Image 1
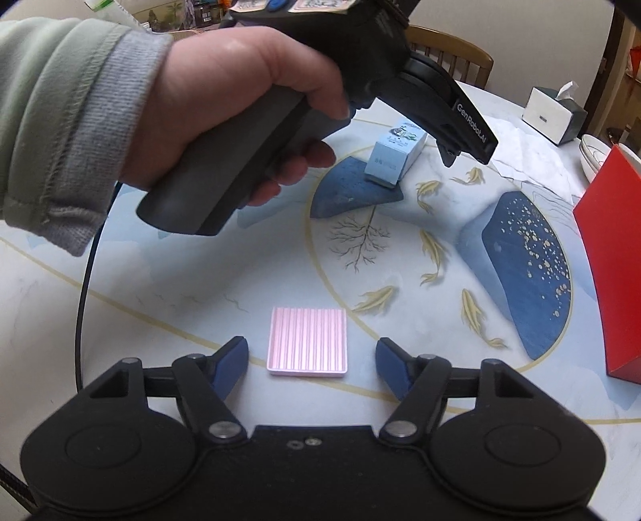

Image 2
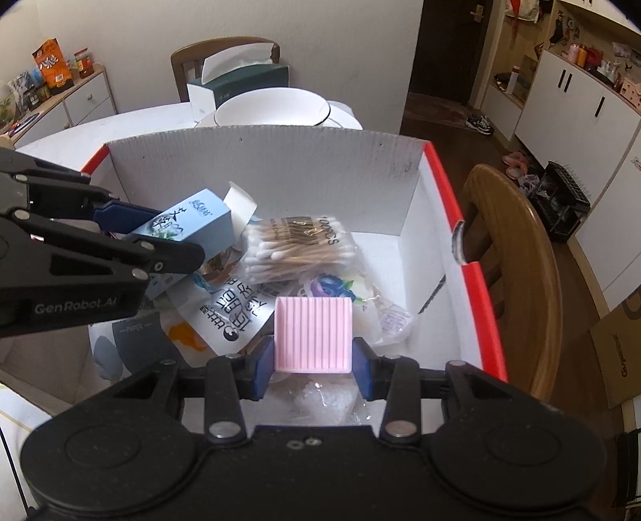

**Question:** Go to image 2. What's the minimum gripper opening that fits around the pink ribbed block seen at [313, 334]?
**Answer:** About 40mm across.

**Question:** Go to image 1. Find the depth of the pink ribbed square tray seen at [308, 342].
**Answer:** The pink ribbed square tray seen at [308, 342] sits about 160mm away.

